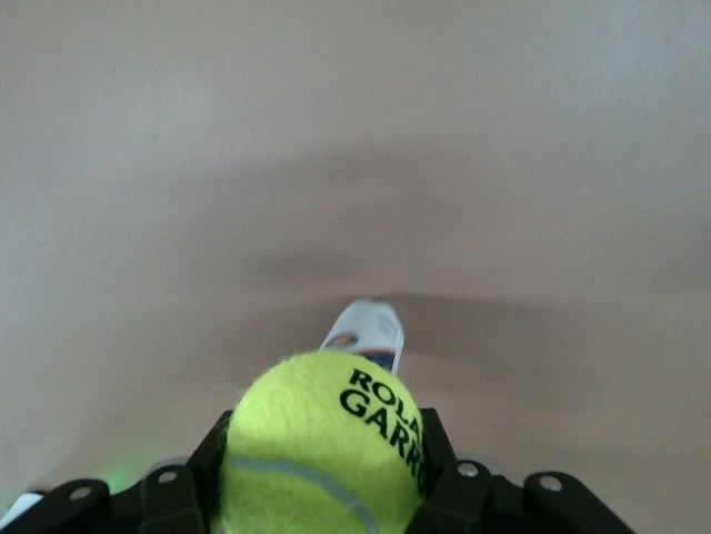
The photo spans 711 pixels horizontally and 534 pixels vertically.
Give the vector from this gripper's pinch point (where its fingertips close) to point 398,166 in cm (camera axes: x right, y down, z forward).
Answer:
(5.0, -16.1, 26.0)

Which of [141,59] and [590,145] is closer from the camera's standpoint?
[590,145]

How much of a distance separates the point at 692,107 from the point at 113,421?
817mm

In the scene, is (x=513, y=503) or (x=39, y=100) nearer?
(x=513, y=503)

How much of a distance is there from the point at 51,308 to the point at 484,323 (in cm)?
59.7

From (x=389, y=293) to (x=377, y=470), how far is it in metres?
0.37

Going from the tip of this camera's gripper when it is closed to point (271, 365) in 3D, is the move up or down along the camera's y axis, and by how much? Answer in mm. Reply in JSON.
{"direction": "down", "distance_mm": 63}

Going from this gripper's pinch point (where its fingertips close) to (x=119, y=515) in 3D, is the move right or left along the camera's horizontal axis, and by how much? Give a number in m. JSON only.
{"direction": "left", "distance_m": 0.047}

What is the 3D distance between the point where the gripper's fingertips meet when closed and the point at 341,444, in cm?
5.9

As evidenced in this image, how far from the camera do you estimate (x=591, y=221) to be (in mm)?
395

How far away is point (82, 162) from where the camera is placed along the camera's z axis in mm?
515

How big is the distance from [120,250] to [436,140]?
0.41m

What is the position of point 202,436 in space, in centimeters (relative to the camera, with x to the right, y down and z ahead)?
(-22.6, 24.4, 62.1)

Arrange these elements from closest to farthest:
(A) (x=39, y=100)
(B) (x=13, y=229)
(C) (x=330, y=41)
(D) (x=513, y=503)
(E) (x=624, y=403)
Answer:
(D) (x=513, y=503)
(C) (x=330, y=41)
(E) (x=624, y=403)
(A) (x=39, y=100)
(B) (x=13, y=229)

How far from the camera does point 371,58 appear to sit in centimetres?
39.8

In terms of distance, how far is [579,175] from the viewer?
1.264ft

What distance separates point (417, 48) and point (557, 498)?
15.04 inches

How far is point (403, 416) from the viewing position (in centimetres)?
12.1

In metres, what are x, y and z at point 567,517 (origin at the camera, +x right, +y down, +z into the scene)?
(0.045, 0.053, 0.091)

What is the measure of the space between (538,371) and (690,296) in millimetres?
156

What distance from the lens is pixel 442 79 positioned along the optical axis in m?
0.39

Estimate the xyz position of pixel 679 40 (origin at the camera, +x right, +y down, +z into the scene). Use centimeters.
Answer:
(25.3, -17.9, 33.6)

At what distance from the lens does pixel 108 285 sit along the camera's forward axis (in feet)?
1.87

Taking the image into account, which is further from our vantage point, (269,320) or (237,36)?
(269,320)

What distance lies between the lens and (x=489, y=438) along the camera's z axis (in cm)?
50.3

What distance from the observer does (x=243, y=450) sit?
11.2 centimetres

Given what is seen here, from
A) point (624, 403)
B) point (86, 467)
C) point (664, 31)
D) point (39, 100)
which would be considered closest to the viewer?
point (664, 31)
